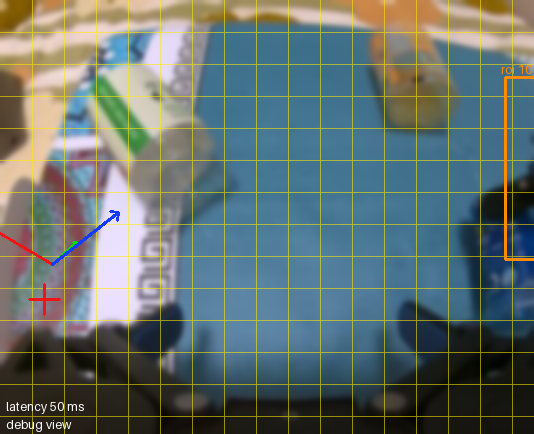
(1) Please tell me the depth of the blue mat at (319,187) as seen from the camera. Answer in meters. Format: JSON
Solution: {"value_m": 0.230}
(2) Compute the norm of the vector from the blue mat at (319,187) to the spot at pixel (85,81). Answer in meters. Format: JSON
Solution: {"value_m": 0.252}
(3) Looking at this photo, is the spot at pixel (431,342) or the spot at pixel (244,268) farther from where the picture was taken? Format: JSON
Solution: {"value": "spot at pixel (244,268)"}
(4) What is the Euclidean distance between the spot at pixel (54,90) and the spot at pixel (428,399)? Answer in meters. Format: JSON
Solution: {"value_m": 0.736}
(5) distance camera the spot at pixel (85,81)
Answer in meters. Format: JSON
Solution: {"value_m": 0.279}
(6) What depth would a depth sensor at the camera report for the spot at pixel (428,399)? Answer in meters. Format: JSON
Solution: {"value_m": 0.058}
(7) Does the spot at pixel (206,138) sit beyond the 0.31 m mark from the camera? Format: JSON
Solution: {"value": false}
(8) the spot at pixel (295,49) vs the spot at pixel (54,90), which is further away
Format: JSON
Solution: {"value": "spot at pixel (54,90)"}
